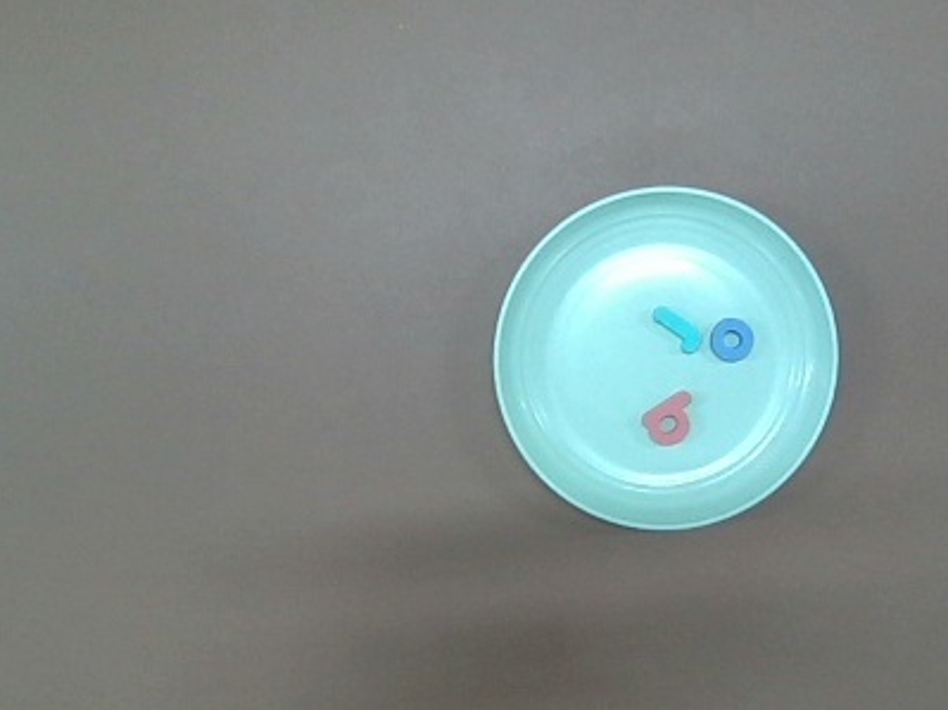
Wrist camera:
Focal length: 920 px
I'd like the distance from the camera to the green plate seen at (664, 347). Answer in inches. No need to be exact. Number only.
21

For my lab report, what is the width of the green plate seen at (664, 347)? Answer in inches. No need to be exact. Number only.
8

